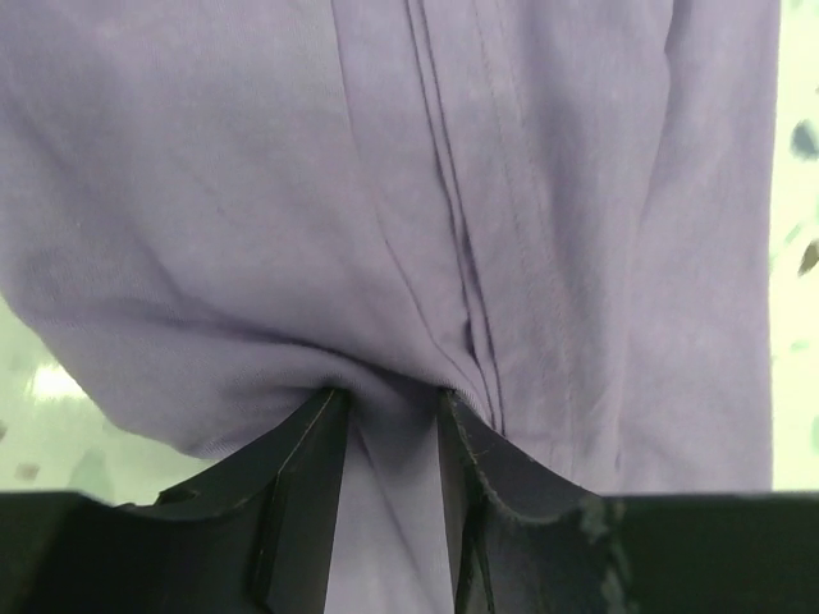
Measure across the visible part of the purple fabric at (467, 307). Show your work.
Actual size ~ 23.5 cm
Opposite edges: (12, 307), (767, 307)
Size in the image = 767 - 12 = 755 px
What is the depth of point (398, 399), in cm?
15.4
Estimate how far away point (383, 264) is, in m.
0.144
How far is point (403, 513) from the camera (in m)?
0.165
